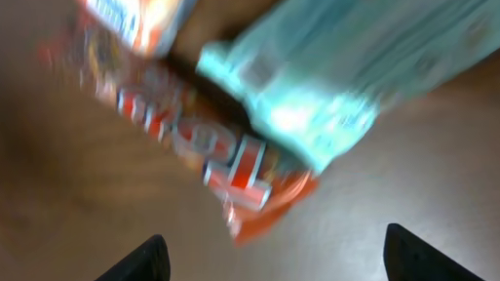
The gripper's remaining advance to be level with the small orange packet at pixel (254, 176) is 60 millimetres.
